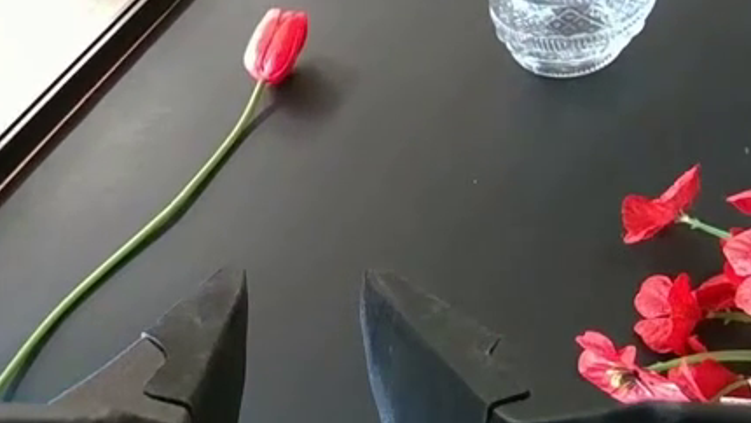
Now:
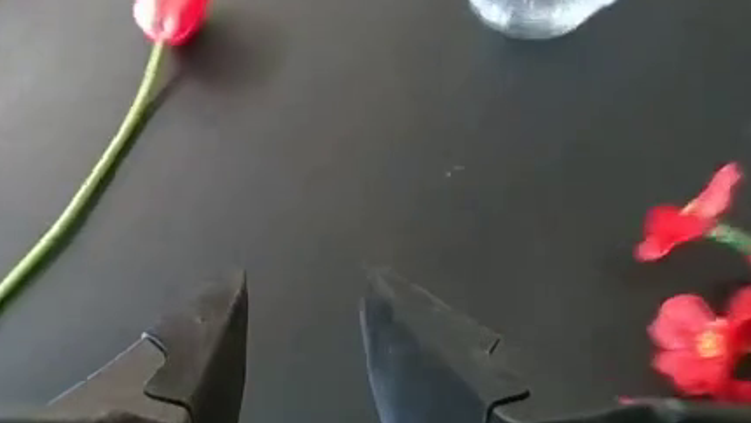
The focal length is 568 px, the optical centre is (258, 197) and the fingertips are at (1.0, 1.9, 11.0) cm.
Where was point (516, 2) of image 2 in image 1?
[540, 49]
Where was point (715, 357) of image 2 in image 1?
[682, 324]
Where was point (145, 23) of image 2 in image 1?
[250, 67]
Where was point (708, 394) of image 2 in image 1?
[672, 352]
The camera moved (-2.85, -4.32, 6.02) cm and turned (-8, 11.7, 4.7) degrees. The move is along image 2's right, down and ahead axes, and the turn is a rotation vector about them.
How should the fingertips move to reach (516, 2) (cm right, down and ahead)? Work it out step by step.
Match in image 1: (540, 49)
Lens distortion: small
Without the rotation = (540, 49) rotated by (8, -11.7, -4.7) degrees = (401, -43)
Disparity in x = 401 − 516 = -115 px
Pixels from centre = 401 − 258 = 143 px
Depth = (focal length × move right − pixels from centre × move ahead) ÷ disparity = (568 × (-2.85) − 143 × 6.02) ÷ (-115) = (-1618.8 − 860.86) ÷ (-115) = -2479.66 ÷ (-115) = 21.6 cm
Right of the camera = (x − centre x) × depth ÷ focal length = (516 − 258) × 21.6 ÷ 568 = 9.8 cm
Down from the camera = (y − centre y) × depth ÷ focal length = (2 − 197) × 21.6 ÷ 568 = -7.4 cm
From the fingertips = (right, down, depth) − fingertips = (9.8, -7.4, 21.6) − (1.0, 1.9, 11.0) = (8.8, -9.3, 10.6) cm
Would closing now pinch that exact spot? no
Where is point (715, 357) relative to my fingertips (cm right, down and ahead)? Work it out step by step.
Match in image 1: (682, 324)
Lens distortion: small
Without the rotation = (682, 324) rotated by (8, -11.7, -4.7) degrees = (523, 207)
Disparity in x = 523 − 715 = -192 px
Pixels from centre = 523 − 258 = 265 px
Depth = (focal length × move right − pixels from centre × move ahead) ÷ disparity = (568 × (-2.85) − 265 × 6.02) ÷ (-192) = (-1618.8 − 1595.3) ÷ (-192) = -3214.1 ÷ (-192) = 16.7 cm
Right of the camera ≈ 13.6 cm
Down from the camera ≈ 4.8 cm
From the fingertips = (right, down, depth) − fingertips = (13.6, 4.8, 16.7) − (1.0, 1.9, 11.0) = (12.6, 2.9, 5.7) cm
Would closing now pinch that exact spot? no
